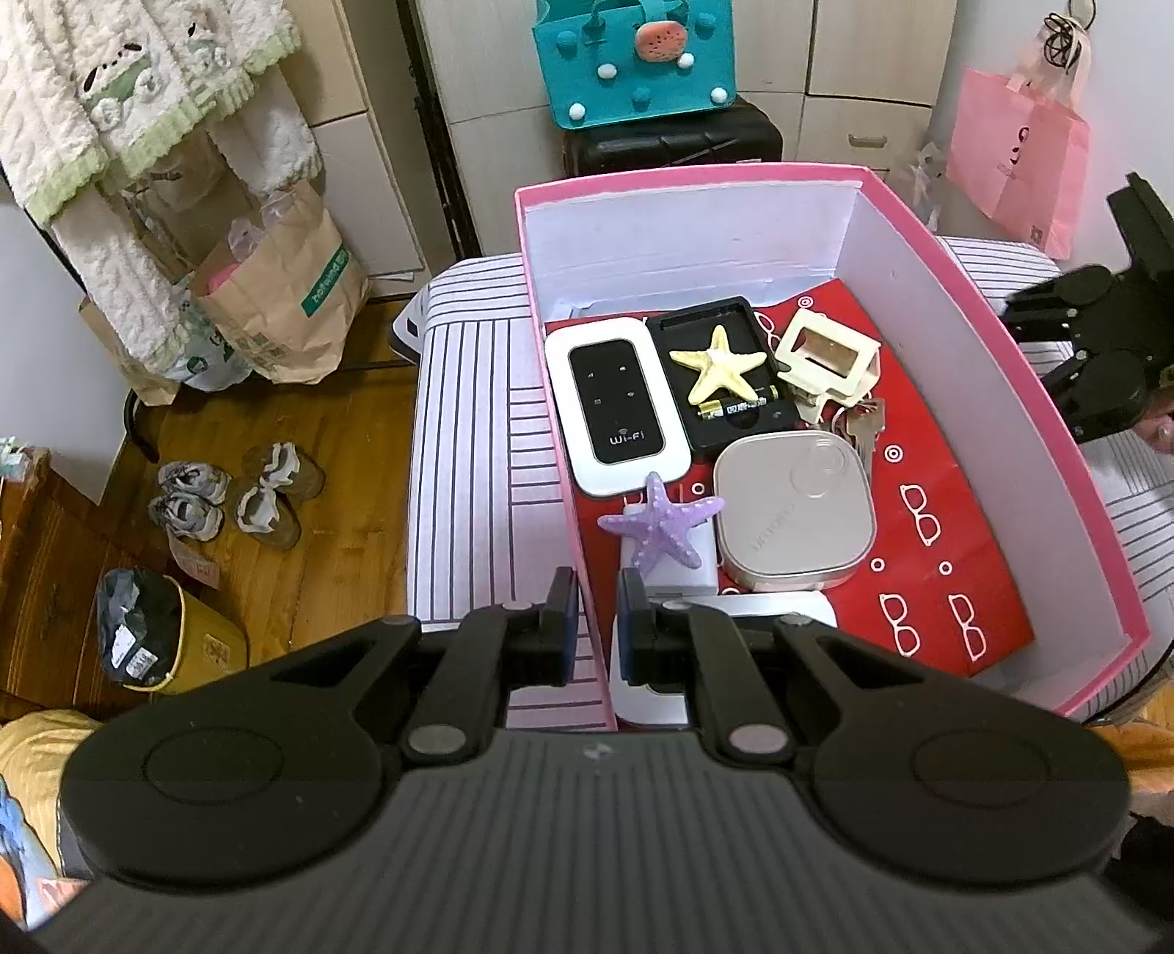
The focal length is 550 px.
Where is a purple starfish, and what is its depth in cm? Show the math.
Location: (660, 529)
Endpoints: (645, 498), (702, 562)
Size in pixels = sqrt((702 - 645)^2 + (562 - 498)^2) = 86 px
Actual size: about 3.9 cm
Distance from the camera = focal length * actual size / size in pixels = 550 * 3.9 / 86 = 24.9 cm
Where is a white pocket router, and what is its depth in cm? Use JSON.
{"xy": [614, 406], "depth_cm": 28.0}
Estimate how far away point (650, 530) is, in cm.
23.0
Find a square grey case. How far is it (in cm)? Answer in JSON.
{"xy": [795, 511], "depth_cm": 22.9}
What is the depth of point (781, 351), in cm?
28.6
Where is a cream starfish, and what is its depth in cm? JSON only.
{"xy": [723, 362], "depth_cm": 28.0}
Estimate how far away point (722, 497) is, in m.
0.239
